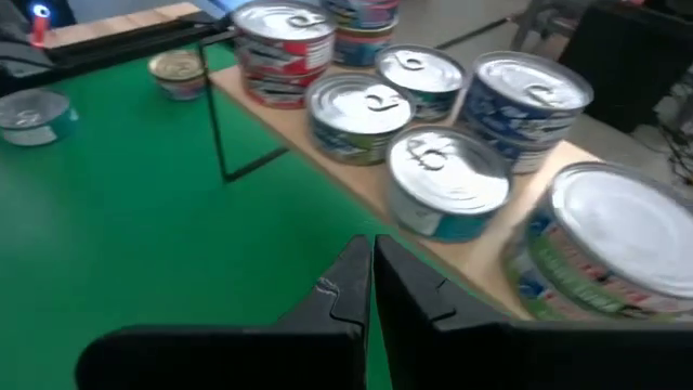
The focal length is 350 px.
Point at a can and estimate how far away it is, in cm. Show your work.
Pixel: (450, 179)
Endpoints: (389, 184), (511, 184)
Apparent size = 511 − 389 = 122 px
Real size ≈ 8.0 cm
Distance from the camera = focal length × real size / apparent size = 350 × 8.0 / 122 = 23.0 cm
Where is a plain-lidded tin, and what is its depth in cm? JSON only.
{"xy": [360, 109], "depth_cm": 26.7}
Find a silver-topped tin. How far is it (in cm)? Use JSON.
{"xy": [610, 228], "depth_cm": 17.4}
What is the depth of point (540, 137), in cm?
25.1
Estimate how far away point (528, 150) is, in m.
0.261
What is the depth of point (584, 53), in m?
2.069
